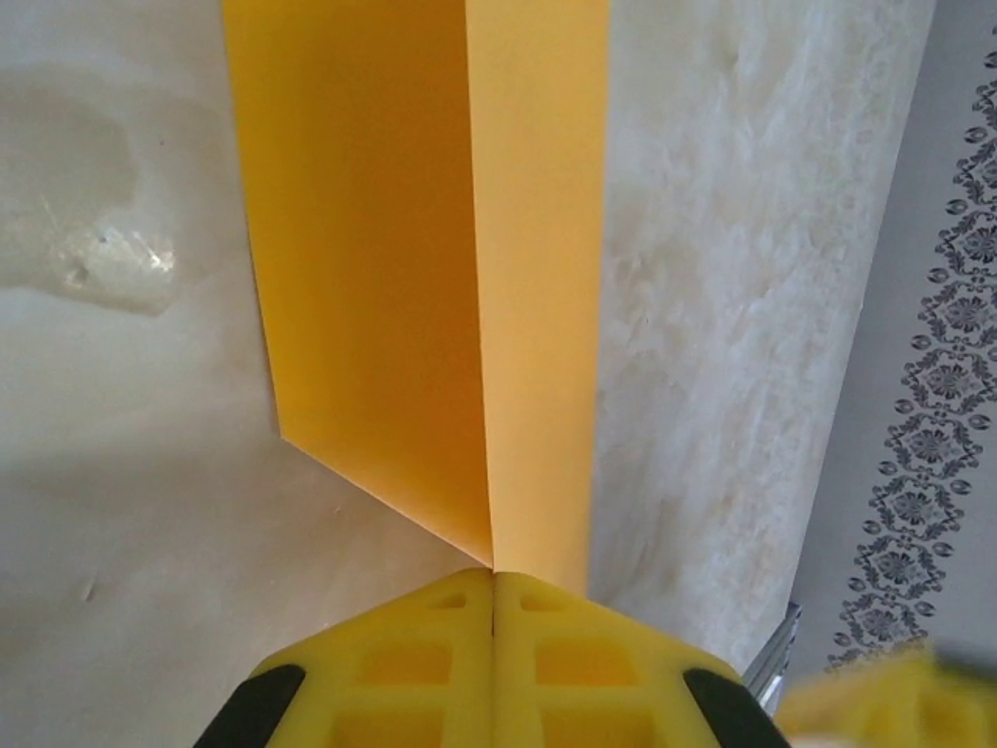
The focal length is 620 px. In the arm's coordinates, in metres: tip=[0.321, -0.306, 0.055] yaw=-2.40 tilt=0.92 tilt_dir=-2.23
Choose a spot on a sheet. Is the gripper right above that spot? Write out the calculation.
Sheet: pixel (421, 281)
Going straight down, the gripper lands at: (331, 519)
Error right in the image ≈ -0.007 m (measured in the arm's xy plane; from this camera angle, the point appears right of the landing spot)
Error up in the image ≈ 0.050 m
Image right, in the arm's axes = (cos(yaw), sin(yaw)) = (cos(-2.40), sin(-2.40)) = (-0.737, -0.675)
Image up, in the arm's axes = (-sin(yaw), cos(yaw)) = (0.675, -0.737)
Move = error right × image right + error up × image up = -0.007 × (-0.737, -0.675) + 0.050 × (0.675, -0.737) = (0.039, -0.032) m
Target = tip + move = (0.321, -0.306) + (0.039, -0.032) = (0.360, -0.338) m
Length of the move = √(0.039² + (-0.032)²) = 0.050 m
Lined up (within 0.02 m)? 0.050 ≥ 0.02, so no
